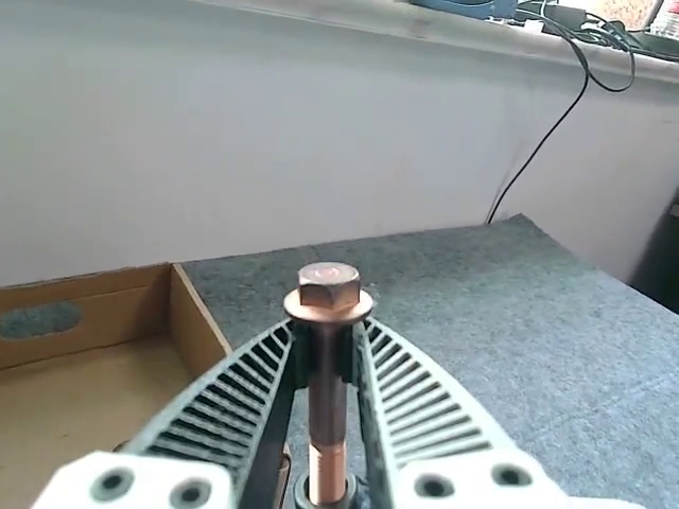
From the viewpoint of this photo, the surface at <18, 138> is 36 cm away.
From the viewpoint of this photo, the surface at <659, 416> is 43 cm away.
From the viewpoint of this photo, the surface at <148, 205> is 44 cm away.
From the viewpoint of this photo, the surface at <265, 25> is 42 cm away.
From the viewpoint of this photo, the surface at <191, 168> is 45 cm away.
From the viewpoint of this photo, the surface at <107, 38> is 36 cm away.
